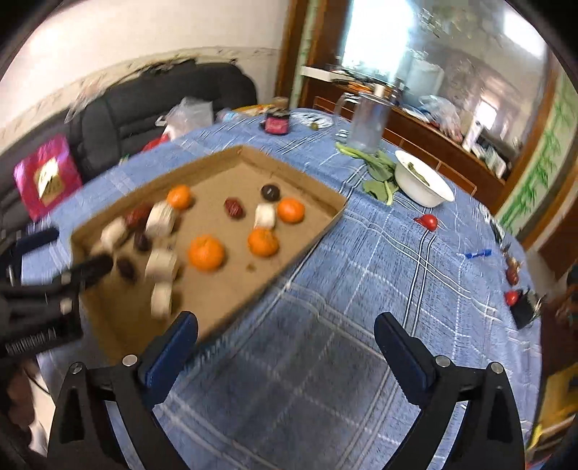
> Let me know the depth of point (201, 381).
150 millimetres
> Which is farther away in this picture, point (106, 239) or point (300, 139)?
point (300, 139)
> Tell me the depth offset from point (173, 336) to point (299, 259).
172 millimetres
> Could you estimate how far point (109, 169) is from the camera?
764 millimetres
